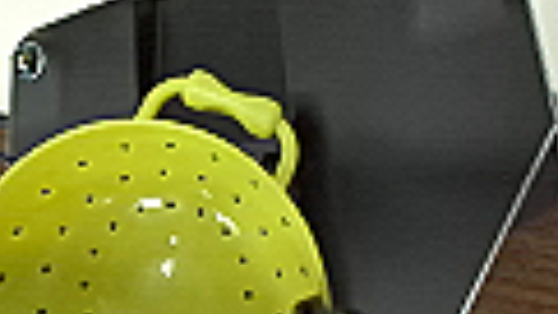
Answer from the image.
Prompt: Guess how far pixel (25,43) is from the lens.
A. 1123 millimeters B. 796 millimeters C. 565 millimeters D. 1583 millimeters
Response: C

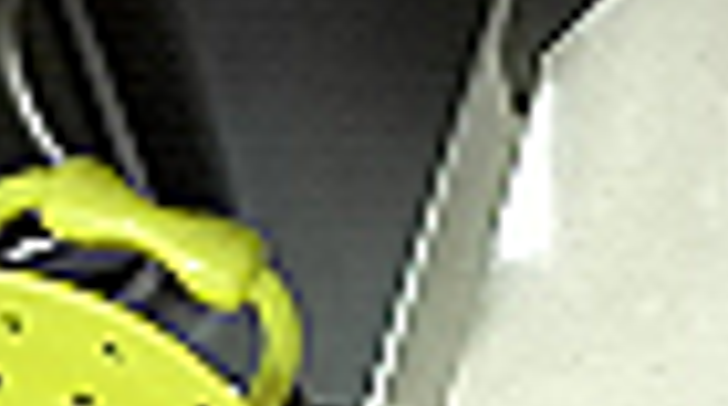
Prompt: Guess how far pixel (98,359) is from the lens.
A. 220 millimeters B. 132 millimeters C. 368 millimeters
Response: B

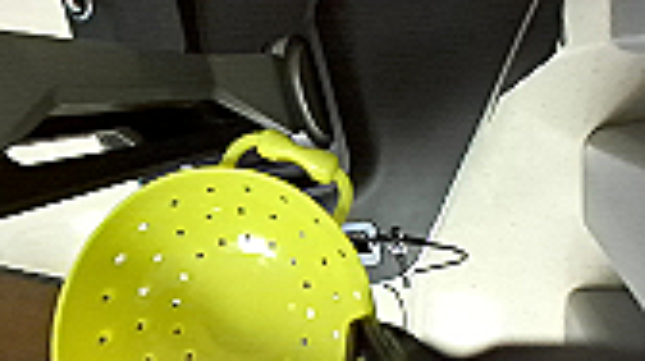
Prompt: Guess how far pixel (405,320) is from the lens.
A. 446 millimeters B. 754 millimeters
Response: B

